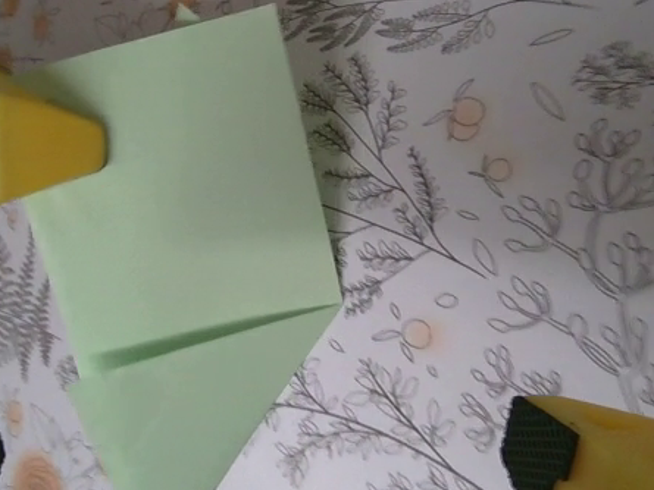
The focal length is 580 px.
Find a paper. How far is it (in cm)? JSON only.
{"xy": [188, 260], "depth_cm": 18.9}
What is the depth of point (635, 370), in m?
0.143
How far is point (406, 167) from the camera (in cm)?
18.4
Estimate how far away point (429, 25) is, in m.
0.184
